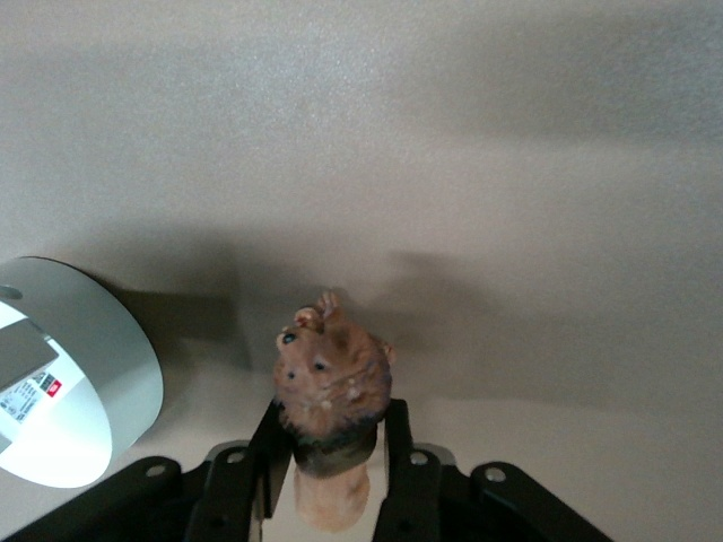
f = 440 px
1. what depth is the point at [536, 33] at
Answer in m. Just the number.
0.129
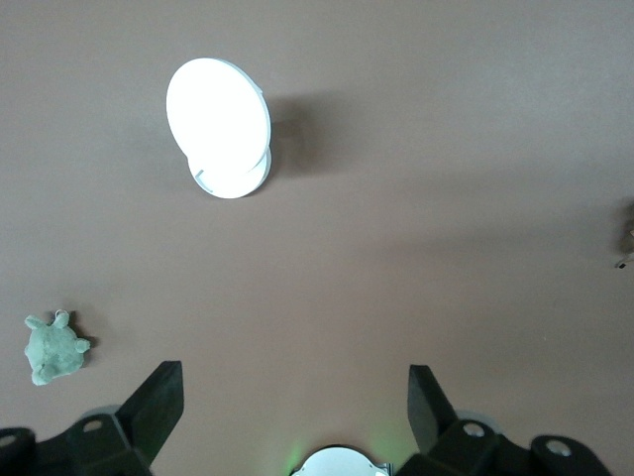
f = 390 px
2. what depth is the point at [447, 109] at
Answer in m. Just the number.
0.561
